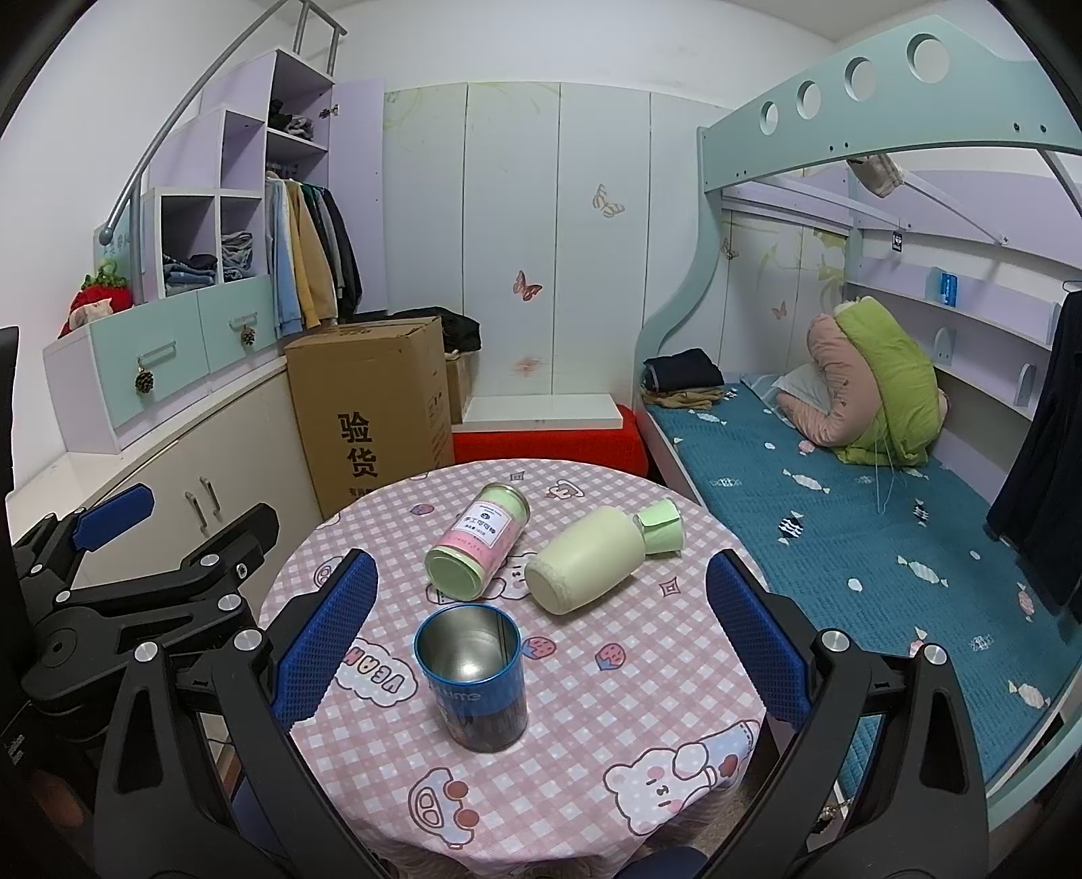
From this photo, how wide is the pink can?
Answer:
Roughly 67 millimetres.
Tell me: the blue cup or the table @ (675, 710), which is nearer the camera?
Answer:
The blue cup is nearer the lens.
